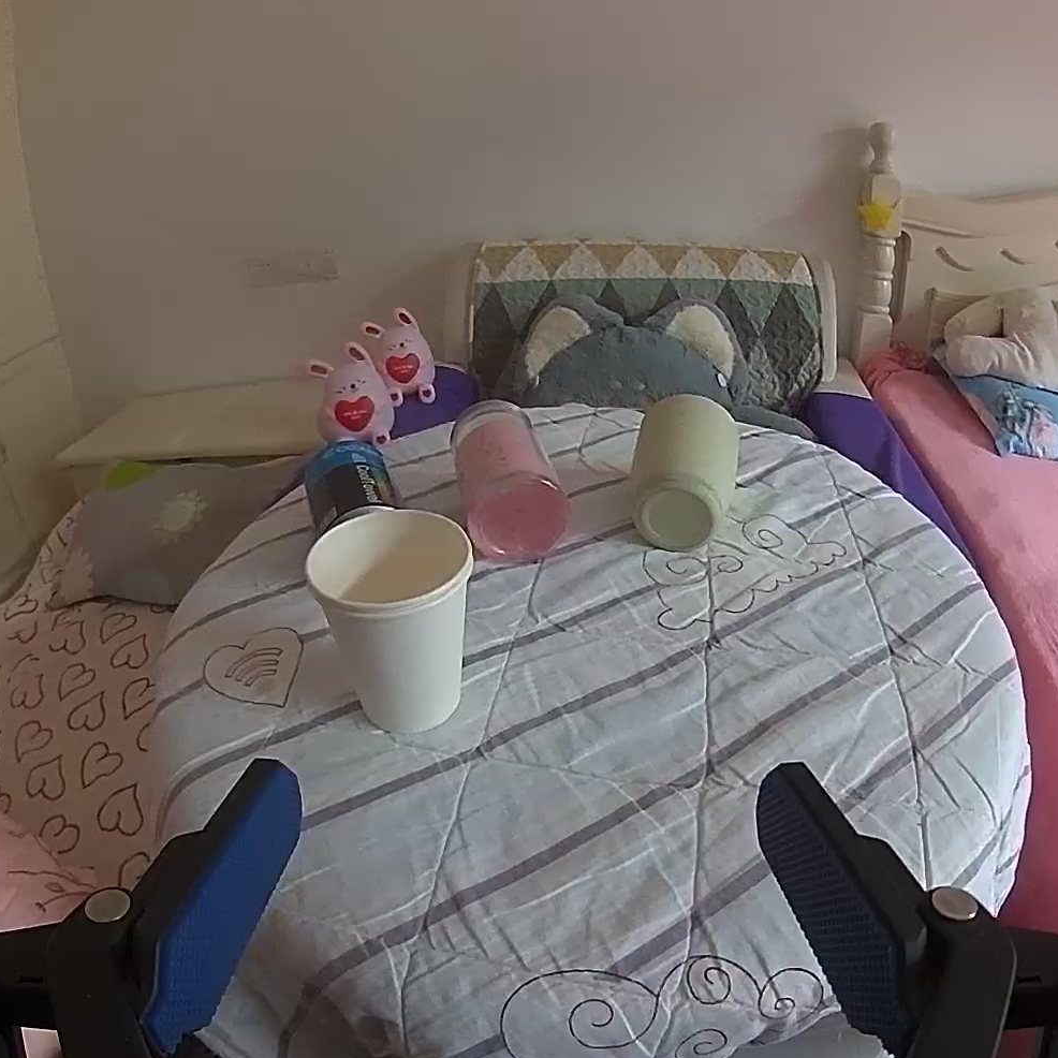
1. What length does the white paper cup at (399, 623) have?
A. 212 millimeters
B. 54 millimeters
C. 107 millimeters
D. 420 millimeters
C
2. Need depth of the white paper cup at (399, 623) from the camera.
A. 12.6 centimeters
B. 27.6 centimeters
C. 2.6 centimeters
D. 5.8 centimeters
B
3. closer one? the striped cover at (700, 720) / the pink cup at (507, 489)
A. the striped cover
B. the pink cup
A
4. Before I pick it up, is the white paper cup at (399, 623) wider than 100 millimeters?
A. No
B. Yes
A
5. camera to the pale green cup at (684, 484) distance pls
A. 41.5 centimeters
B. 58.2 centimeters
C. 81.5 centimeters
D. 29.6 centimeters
A
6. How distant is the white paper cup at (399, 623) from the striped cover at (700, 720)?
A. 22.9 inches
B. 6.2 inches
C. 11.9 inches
B
